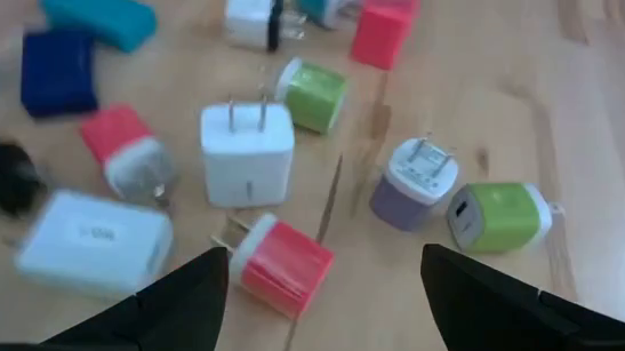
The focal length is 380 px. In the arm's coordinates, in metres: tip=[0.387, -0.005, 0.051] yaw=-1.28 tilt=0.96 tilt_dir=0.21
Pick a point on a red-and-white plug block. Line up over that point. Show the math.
Red-and-white plug block: pixel (279, 263)
Going straight down, the gripper lands at: (309, 327)
Error right in the image ~ -0.015 m
Error up in the image ~ 0.018 m
Image right, in the arm's axes = (cos(yaw), sin(yaw)) = (cos(-1.28), sin(-1.28)) = (0.287, -0.958)
Image up, in the arm's axes = (-sin(yaw), cos(yaw)) = (0.958, 0.287)
Move = error right * image right + error up * image up = -0.015 * (0.287, -0.958) + 0.018 * (0.958, 0.287) = (0.013, 0.020) m
Goal = tip + move = (0.387, -0.005) + (0.013, 0.020) = (0.400, 0.015) m
Length of the move = sqrt(0.013**2 + 0.020**2) = 0.024 m
Already lined up (within 0.02 m)? 0.024 >= 0.02, so no
